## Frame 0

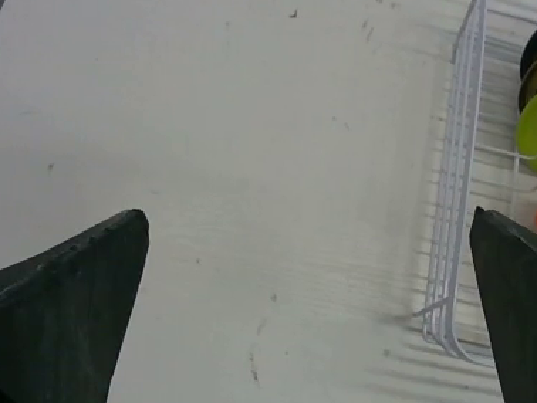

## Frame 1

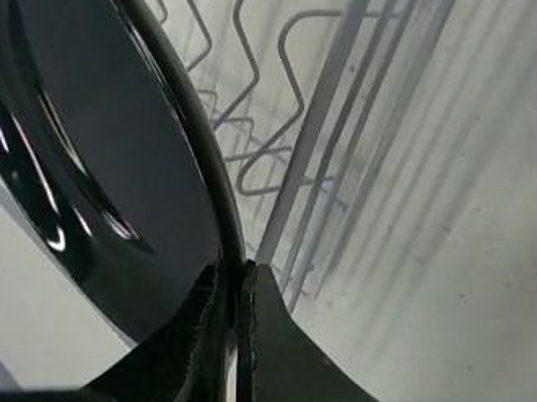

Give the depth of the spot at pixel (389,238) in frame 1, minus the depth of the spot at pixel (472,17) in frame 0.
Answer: -0.148 metres
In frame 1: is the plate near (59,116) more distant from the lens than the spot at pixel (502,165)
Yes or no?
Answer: no
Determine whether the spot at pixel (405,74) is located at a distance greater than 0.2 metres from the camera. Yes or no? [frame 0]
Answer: yes
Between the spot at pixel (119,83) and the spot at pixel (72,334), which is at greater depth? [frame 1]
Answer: the spot at pixel (72,334)
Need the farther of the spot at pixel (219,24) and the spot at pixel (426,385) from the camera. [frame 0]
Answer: the spot at pixel (219,24)
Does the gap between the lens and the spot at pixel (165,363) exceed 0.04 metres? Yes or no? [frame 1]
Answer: yes
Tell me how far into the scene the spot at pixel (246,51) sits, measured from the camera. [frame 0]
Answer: 0.466 metres
